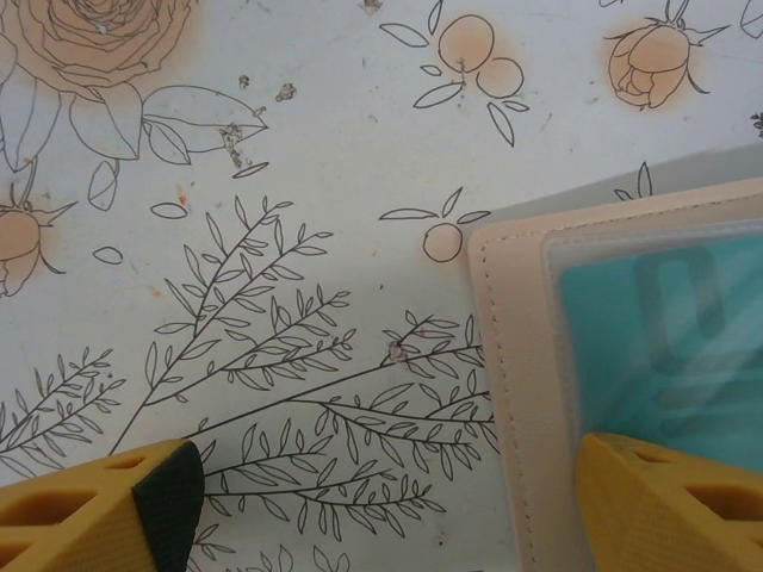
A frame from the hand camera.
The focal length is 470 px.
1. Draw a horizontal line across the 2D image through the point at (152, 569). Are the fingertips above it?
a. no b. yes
b. yes
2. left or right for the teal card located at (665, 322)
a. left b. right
b. right
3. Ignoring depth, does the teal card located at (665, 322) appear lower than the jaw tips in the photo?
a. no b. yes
a. no
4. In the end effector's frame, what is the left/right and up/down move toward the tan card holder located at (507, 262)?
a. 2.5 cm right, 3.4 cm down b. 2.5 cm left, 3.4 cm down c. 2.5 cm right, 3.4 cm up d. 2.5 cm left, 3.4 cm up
c. 2.5 cm right, 3.4 cm up
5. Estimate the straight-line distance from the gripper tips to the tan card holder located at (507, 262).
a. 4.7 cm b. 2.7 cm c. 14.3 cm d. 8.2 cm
a. 4.7 cm
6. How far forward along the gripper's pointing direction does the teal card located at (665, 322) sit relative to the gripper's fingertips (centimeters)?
1.0 cm
